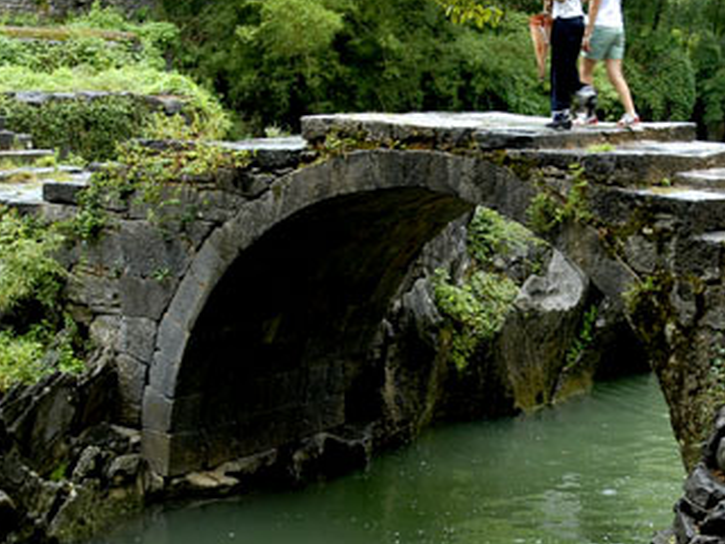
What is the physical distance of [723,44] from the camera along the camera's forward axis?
28.9 m

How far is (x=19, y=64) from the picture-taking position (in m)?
19.7

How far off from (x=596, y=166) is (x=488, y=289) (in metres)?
6.14

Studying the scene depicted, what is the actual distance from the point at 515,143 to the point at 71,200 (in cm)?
426

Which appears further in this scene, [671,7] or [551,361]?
[671,7]

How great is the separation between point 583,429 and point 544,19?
5786 millimetres

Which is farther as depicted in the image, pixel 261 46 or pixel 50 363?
pixel 261 46

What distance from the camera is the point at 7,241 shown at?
459 inches

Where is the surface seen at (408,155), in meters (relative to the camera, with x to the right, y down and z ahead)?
(0.32, -0.80, 9.71)

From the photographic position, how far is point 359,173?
10.0 meters

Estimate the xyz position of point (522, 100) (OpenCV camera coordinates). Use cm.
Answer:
(254, -270, 2236)

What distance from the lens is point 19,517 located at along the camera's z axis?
10.3 meters

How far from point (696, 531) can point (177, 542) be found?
5.29 metres

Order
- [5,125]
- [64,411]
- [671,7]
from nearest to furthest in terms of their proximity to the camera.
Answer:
[64,411]
[5,125]
[671,7]

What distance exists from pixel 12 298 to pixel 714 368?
578cm

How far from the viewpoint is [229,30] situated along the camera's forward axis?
831 inches

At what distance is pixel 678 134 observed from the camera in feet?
32.9

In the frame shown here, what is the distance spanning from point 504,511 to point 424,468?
4.96ft

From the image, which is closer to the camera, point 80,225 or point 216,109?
point 80,225

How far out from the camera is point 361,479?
41.7 ft

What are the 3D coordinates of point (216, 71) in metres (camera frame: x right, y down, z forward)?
(-2.14, -2.95, 21.24)

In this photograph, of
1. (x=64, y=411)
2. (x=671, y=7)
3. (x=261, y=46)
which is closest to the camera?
(x=64, y=411)

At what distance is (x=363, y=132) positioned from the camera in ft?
33.1
